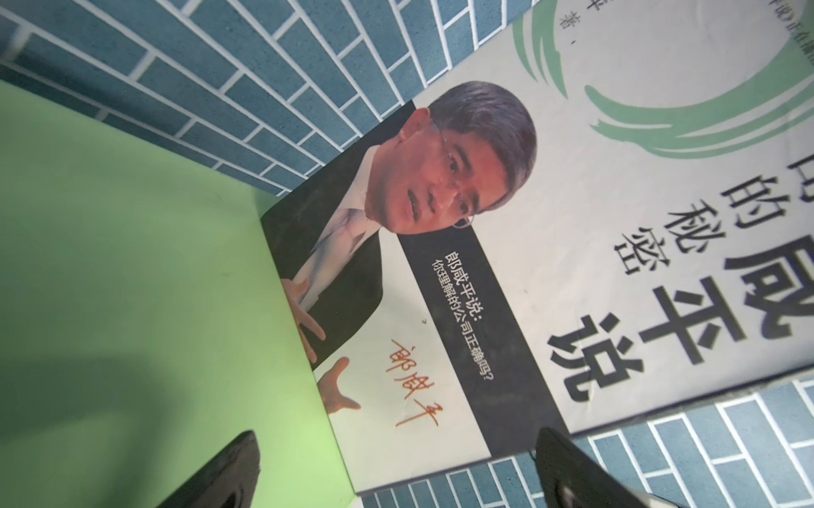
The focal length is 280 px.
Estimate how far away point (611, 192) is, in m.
0.122
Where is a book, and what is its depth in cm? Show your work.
Position in the image: (544, 258)
Opposite edges: (512, 25), (623, 422)
Size in pixels = √((623 - 512)² + (422 - 25)²) = 412 px
Actual size ≈ 17.6 cm
Distance from the camera = focal length × actual size / size in pixels = 280 × 17.6 / 412 = 12.0 cm
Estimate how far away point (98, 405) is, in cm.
8.7
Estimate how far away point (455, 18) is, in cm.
35.3
